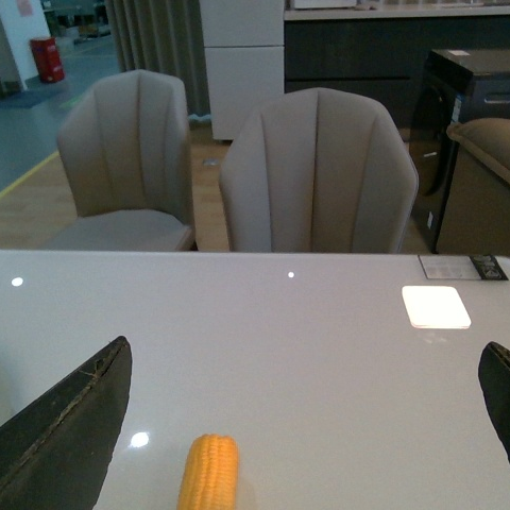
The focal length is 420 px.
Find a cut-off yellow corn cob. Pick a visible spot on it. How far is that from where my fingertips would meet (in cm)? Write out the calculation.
Where the fingertips would meet: pixel (303, 355), depth ≈ 10.0 cm
Cut-off yellow corn cob: pixel (209, 472), depth ≈ 36.3 cm
Forward = object depth − fingertip depth = 36.3 − 10.0 = 26.3 cm
Right of the fingertips ≈ -6.0 cm
Down from the fingertips ≈ 16.1 cm
Total distance = √(forward² + right² + down²) = √(26.3² + (-6.0)² + 16.1²) = 31.4 cm
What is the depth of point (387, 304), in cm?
66.7
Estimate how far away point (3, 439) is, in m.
0.067
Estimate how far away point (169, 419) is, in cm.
48.3
